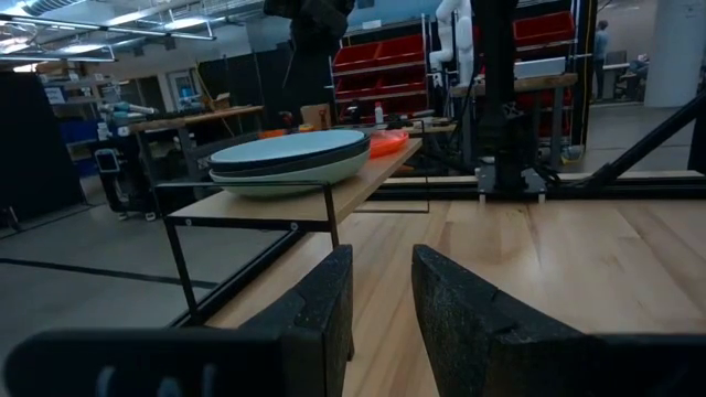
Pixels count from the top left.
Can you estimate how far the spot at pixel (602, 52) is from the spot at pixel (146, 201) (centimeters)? About 521.2 centimeters, straight-line.
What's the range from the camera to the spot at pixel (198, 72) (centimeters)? Somewhere near 461.6 centimeters.
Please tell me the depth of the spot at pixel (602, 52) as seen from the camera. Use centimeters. I'd estimate 380.5 centimeters.
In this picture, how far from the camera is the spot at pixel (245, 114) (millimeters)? I'd estimate 4073 millimeters.
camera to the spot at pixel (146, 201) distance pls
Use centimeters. About 389.5 centimeters.
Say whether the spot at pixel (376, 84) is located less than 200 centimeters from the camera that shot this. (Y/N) N
